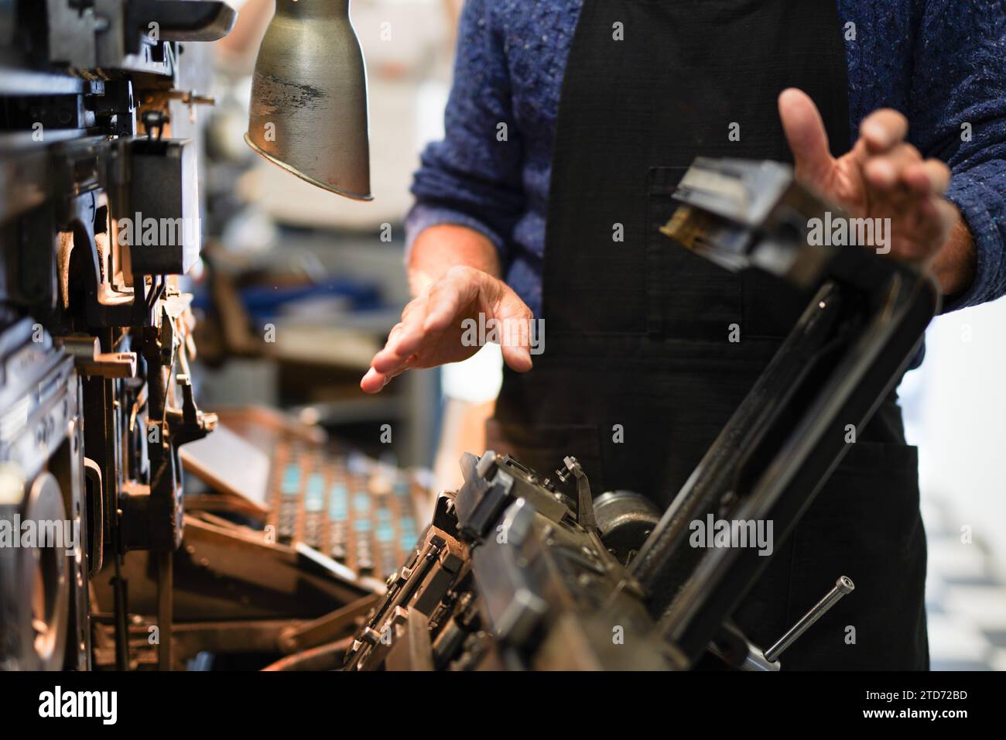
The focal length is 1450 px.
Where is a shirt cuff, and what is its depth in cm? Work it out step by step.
Location: (443, 217)
Edge pixels: (405, 218), (502, 238)
Span in pixels = √((502 - 405)² + (238 - 218)²) = 99 px
Physical span ≈ 9.1 cm
Distance = focal length · physical span / span in pixels = 1450 · 9.1 / 99 = 133.3 cm
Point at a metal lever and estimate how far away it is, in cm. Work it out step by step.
Location: (810, 617)
Edge pixels: (765, 659), (851, 579)
Span in pixels = √((851 - 765)² + (659 - 579)²) = 117 px
Physical span ≈ 7.8 cm
Distance = focal length · physical span / span in pixels = 1450 · 7.8 / 117 = 96.7 cm
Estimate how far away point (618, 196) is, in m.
1.19
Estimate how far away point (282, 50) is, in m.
1.07
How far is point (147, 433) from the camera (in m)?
1.12
